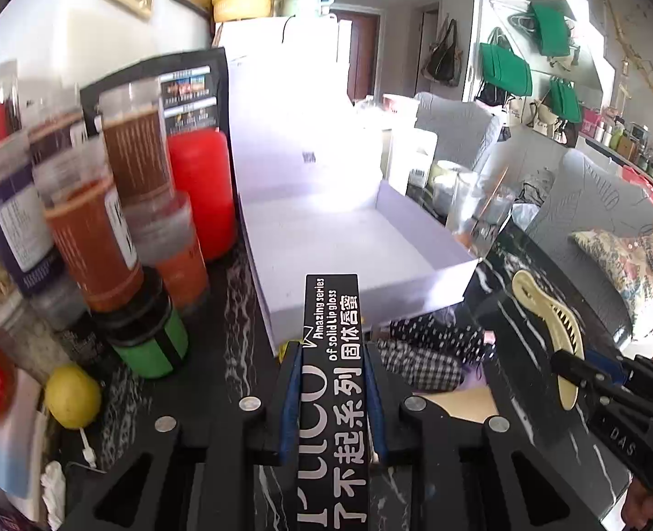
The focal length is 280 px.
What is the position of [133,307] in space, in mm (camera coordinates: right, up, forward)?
(-144, -30, 172)

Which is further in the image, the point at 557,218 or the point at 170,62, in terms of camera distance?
the point at 557,218

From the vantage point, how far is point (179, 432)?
6.1cm

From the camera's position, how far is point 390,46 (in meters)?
2.689

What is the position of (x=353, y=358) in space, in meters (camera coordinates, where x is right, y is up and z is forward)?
(0.011, -0.037, 0.108)

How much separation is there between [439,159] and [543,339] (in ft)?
2.249

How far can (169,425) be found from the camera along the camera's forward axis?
0.202 feet

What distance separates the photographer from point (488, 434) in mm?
58

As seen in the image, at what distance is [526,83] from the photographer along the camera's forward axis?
4.201 ft

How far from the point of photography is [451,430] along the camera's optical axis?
6.2cm

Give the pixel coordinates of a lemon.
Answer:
(73,395)

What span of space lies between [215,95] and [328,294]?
1.233 ft

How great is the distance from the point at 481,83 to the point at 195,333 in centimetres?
221.5

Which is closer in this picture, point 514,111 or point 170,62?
point 170,62

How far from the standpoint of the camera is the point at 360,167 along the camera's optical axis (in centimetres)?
42.0

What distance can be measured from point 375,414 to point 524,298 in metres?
0.157

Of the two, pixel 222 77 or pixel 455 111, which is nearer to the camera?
pixel 222 77

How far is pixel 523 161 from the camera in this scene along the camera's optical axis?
1849 millimetres
